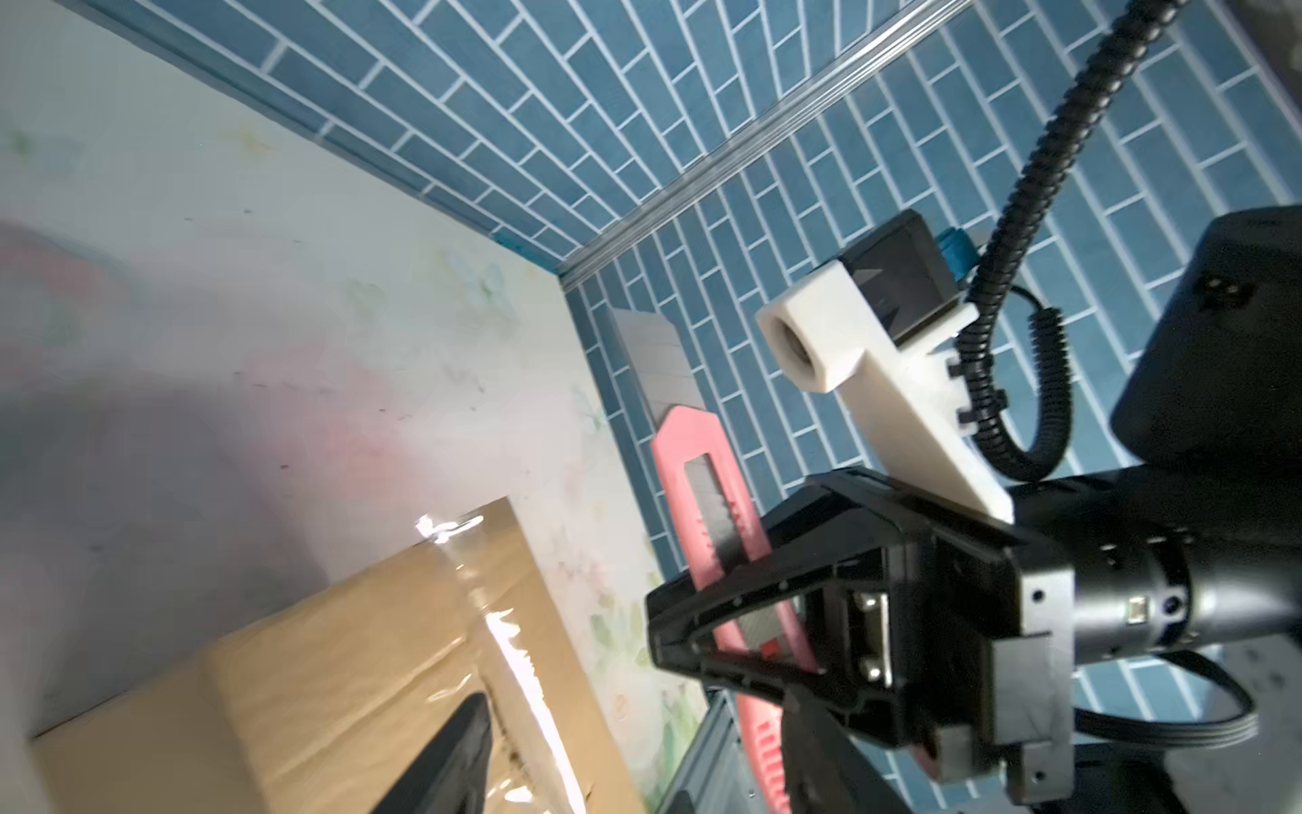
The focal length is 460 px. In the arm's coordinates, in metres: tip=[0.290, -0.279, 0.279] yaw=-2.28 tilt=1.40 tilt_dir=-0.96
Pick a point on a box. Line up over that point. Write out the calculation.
Box: at (291, 722)
Going straight down, the gripper lands at: (348, 781)
Error right in the picture: about -0.022 m
Error up in the picture: about 0.009 m
Picture right, in the arm's axes = (cos(yaw), sin(yaw)) = (cos(-2.28), sin(-2.28)) = (-0.651, -0.759)
Picture up, in the arm's axes = (-sin(yaw), cos(yaw)) = (0.759, -0.651)
Move = error right * picture right + error up * picture up = -0.022 * (-0.651, -0.759) + 0.009 * (0.759, -0.651) = (0.021, 0.011) m
Target = tip + move = (0.290, -0.279) + (0.021, 0.011) = (0.311, -0.268) m
Length of the move = sqrt(0.021^2 + 0.011^2) = 0.024 m
Lined up before moving (within 0.02 m)? 0.024 >= 0.02, so no
